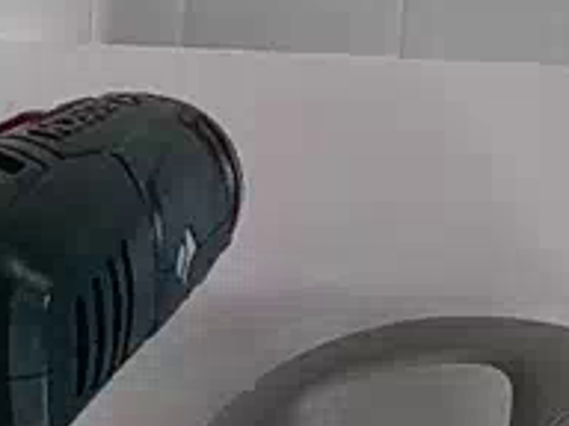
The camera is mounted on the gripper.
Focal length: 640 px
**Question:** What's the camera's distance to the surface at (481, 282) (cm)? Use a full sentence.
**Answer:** In this image, the depth of the surface at (481, 282) is roughly 33.5 centimetres.

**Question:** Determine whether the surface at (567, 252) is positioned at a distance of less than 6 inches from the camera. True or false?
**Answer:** False

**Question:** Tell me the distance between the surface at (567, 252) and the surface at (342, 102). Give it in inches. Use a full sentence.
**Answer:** Measured point to point, the surface at (567, 252) and the surface at (342, 102) are 5.2 inches apart.

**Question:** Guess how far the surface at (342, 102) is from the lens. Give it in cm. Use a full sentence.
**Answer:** Measured from the camera, the surface at (342, 102) is 30.9 centimetres away.

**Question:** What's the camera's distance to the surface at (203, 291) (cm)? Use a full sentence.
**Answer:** Along the camera's viewing axis, the surface at (203, 291) is 32.2 centimetres out.

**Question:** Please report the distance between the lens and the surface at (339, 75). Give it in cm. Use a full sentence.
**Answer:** The surface at (339, 75) lies at roughly 30.6 centimetres from the camera.

